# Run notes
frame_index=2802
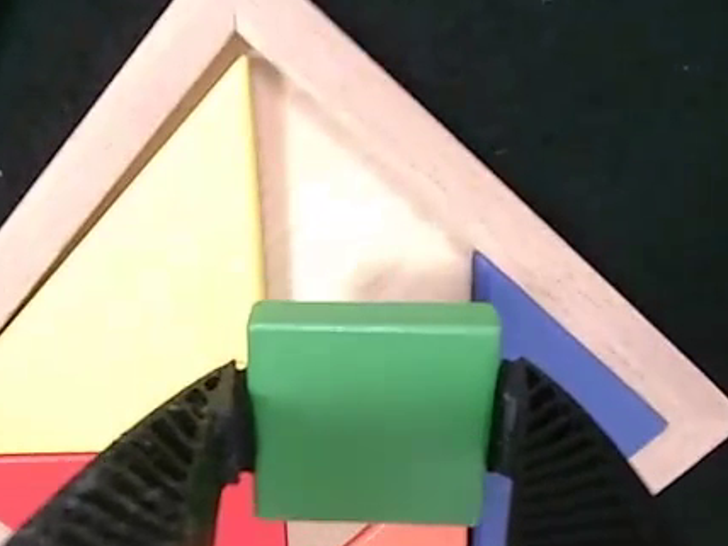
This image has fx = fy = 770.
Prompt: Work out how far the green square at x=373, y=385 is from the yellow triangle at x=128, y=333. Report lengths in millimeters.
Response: About 54 mm.

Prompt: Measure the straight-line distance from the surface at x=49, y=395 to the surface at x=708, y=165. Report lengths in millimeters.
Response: About 133 mm.

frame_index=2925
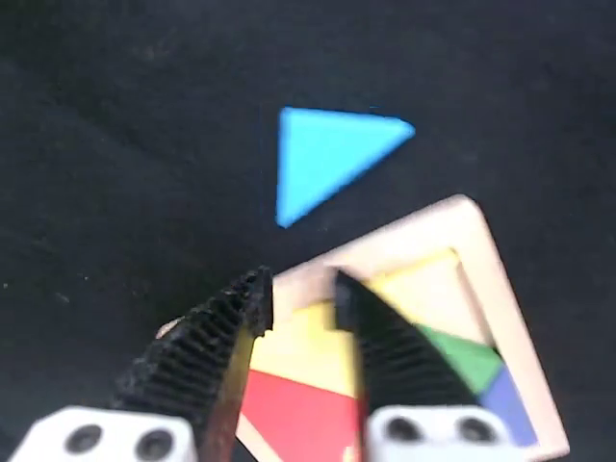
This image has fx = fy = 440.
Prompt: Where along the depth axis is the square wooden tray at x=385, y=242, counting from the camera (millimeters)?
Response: About 150 mm.

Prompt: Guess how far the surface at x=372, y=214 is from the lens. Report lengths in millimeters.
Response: About 149 mm.

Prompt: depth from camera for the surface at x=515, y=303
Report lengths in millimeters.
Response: About 163 mm.

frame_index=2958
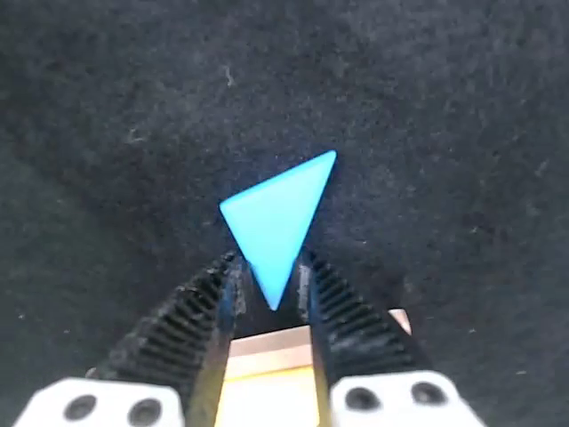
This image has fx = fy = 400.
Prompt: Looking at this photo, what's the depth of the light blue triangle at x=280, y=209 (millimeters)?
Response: About 119 mm.

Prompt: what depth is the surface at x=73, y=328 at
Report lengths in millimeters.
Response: About 153 mm.

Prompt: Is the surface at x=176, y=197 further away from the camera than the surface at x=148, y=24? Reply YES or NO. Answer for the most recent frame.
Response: YES.

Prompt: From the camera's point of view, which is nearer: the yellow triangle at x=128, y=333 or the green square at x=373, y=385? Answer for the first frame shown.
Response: The green square.

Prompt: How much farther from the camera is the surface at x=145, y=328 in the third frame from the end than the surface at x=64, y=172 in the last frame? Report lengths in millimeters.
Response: 22 mm.

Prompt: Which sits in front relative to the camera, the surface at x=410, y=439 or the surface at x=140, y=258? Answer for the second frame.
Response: The surface at x=410, y=439.

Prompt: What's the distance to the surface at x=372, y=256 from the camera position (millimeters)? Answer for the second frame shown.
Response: About 152 mm.

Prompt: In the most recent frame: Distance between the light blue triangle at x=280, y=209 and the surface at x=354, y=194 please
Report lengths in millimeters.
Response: About 26 mm.

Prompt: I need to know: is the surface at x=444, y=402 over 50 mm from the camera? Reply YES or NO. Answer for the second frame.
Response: YES.

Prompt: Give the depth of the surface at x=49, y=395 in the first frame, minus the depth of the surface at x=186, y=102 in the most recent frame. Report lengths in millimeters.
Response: 35 mm.

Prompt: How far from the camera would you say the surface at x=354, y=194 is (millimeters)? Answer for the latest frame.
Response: About 129 mm.

